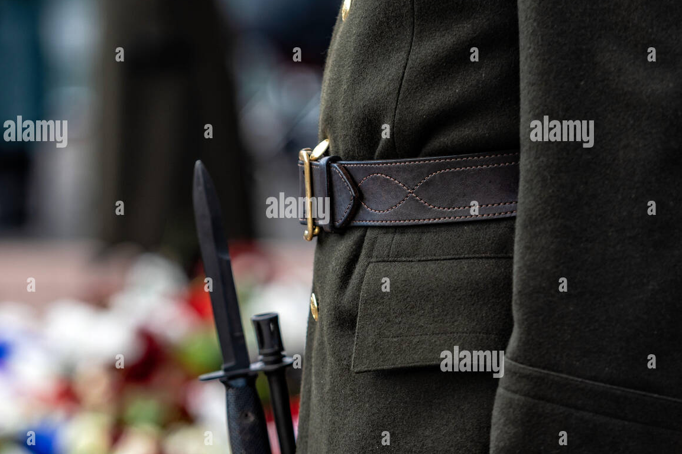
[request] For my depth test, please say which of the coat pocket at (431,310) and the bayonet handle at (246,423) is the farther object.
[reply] The bayonet handle.
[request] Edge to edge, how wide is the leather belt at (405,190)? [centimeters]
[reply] Approximately 4.7 cm.
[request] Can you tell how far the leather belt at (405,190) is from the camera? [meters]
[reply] Close to 1.128 m.
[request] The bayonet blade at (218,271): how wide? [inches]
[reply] roughly 0.8 in
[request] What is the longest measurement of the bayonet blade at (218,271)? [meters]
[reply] My estimate is 0.178 m.
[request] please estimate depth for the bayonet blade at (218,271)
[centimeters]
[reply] Around 129.5 cm.
